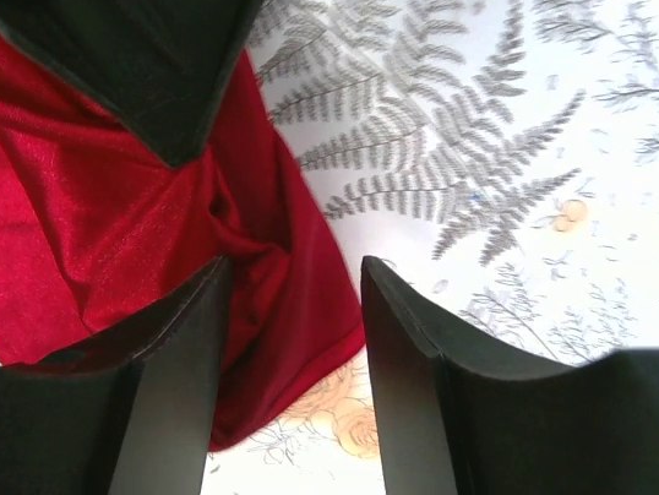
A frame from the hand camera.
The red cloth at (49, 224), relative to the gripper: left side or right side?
left
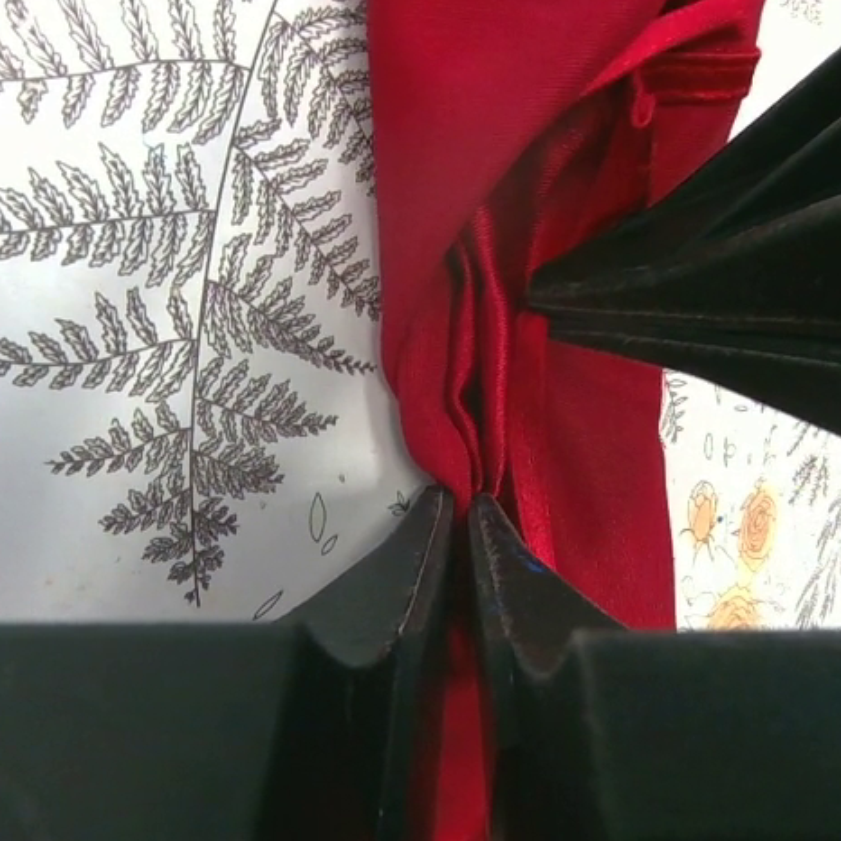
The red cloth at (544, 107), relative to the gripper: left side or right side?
right
